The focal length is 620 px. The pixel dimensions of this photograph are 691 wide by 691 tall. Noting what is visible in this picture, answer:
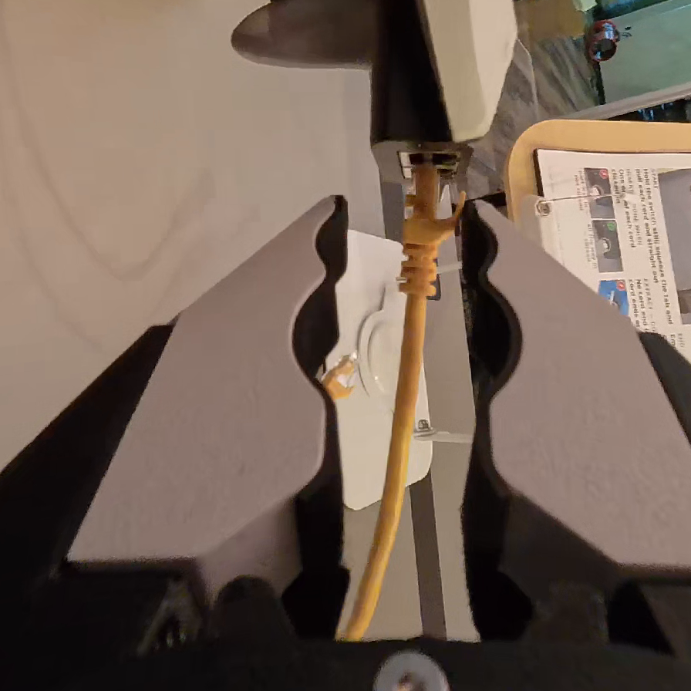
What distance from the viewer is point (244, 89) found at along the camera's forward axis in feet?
1.431

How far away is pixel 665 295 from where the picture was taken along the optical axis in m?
0.458

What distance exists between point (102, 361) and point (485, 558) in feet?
1.479

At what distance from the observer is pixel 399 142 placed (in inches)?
4.68

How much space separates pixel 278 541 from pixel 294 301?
0.129 feet

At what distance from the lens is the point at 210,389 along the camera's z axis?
86 millimetres

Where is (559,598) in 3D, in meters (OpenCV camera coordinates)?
(0.021, 0.024, 0.062)

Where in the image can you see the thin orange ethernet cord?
(407, 391)

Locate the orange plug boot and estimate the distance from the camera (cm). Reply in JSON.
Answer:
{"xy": [423, 230], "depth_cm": 13.9}

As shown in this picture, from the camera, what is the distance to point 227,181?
416 millimetres

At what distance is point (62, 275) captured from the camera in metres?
0.313

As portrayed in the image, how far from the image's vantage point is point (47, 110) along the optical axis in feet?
1.020

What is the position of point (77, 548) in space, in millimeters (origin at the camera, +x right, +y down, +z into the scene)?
(-27, 20, 70)

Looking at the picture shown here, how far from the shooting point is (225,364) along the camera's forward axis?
0.294 feet
